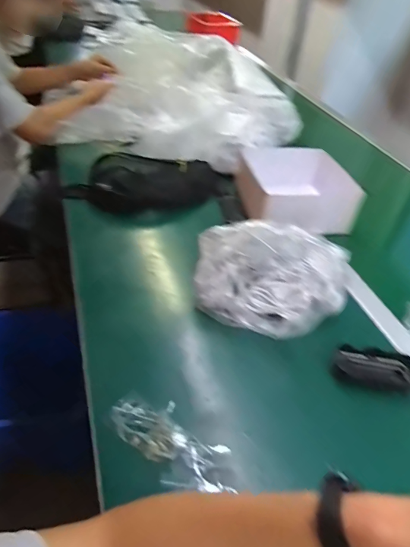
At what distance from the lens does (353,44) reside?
5.676 ft

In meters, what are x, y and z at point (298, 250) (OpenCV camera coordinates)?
(0.144, -0.035, 0.611)

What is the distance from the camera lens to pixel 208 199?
85.6cm

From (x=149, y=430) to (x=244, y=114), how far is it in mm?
756

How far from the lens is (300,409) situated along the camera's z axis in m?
0.587

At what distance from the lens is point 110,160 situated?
87.5 centimetres

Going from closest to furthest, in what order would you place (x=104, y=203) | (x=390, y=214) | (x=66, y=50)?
1. (x=104, y=203)
2. (x=66, y=50)
3. (x=390, y=214)

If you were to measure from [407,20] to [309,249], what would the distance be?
1.850 m

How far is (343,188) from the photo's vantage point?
919 millimetres

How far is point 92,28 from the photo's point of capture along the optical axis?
188.6 cm

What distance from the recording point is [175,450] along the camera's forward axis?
444mm

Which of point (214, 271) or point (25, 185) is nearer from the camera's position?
point (214, 271)

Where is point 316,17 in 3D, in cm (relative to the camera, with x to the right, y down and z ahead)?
(43.3, -99.3, 153.8)

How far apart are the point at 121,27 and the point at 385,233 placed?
1.737 meters

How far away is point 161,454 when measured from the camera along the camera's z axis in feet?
1.463

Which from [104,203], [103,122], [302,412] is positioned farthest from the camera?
[103,122]

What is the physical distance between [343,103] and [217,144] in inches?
50.74

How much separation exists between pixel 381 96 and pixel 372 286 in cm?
108.5

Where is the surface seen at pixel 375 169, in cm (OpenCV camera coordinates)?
(91.4, -55.5, 212.0)

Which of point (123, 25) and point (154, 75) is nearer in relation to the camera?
point (154, 75)

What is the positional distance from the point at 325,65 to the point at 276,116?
871mm

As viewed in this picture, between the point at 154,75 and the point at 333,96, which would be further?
the point at 333,96

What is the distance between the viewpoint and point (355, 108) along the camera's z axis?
200.6 centimetres
